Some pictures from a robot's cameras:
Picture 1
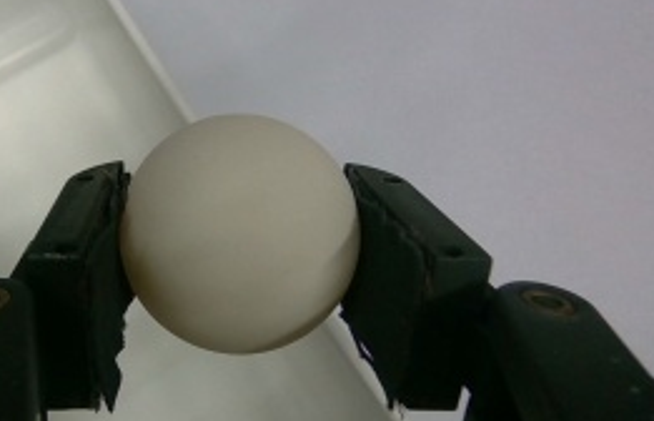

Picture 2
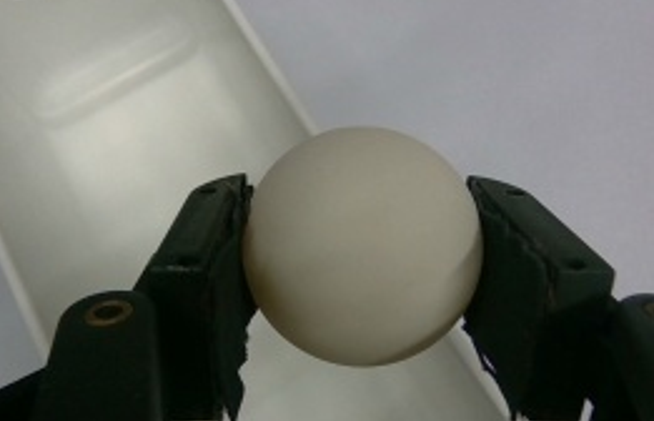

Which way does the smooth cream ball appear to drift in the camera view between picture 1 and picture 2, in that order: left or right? right
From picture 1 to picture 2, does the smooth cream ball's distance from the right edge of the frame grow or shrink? shrink
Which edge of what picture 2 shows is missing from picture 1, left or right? left
